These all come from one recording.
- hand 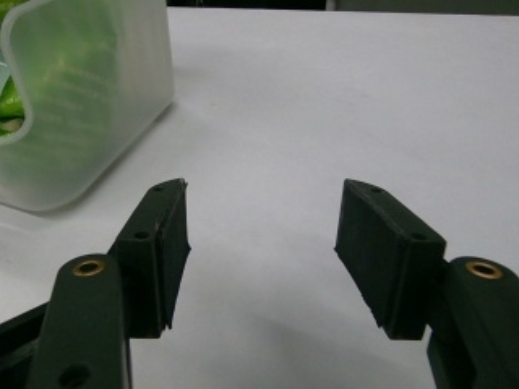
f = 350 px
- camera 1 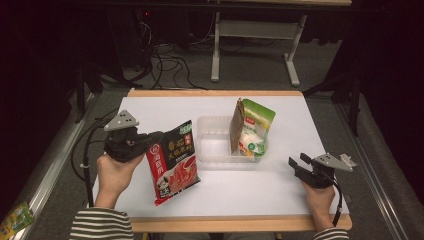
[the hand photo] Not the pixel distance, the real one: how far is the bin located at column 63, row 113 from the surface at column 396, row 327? about 0.147 meters
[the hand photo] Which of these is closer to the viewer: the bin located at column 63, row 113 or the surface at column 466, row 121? the bin located at column 63, row 113
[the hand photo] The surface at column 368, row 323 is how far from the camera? about 0.129 meters
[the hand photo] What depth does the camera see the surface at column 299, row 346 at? about 0.124 meters
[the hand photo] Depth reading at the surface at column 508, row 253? about 0.150 meters
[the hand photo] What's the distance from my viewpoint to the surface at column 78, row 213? about 0.172 meters
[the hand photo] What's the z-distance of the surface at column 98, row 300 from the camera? about 0.060 meters
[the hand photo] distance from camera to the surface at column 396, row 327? about 0.078 meters
